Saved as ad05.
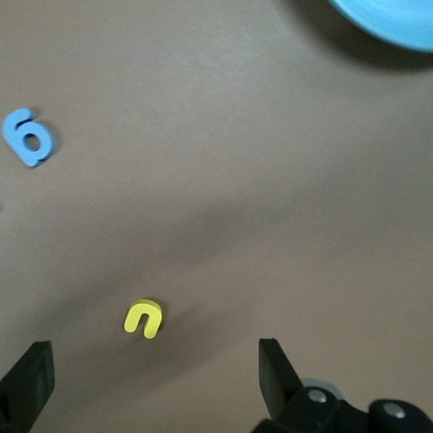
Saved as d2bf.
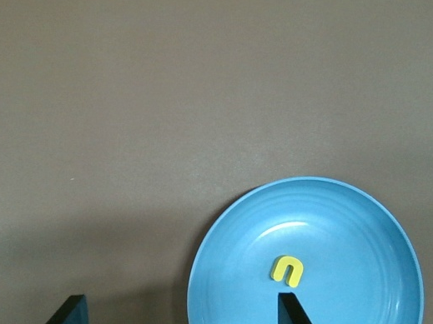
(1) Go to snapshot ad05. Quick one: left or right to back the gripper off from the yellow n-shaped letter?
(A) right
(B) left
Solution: (A)
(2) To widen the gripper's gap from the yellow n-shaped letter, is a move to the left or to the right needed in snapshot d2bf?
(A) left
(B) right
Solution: (A)
